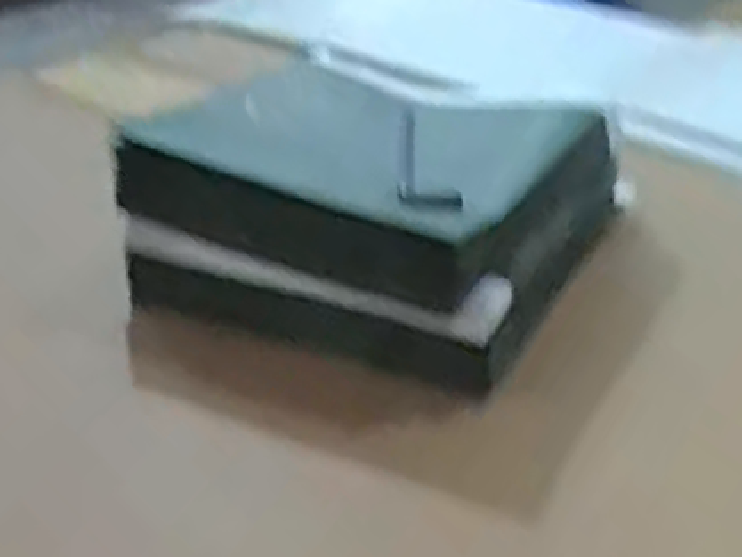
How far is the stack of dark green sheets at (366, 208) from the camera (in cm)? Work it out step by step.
Edges: (118, 134), (611, 218)
Physical size ~ 41.6 cm
Apparent size = sqrt((611 - 118)**2 + (218 - 134)**2) = 500 px
Focal length ~ 1090 px
Depth = focal length * physical size / apparent size = 1090 * 41.6 / 500 = 90.7 cm
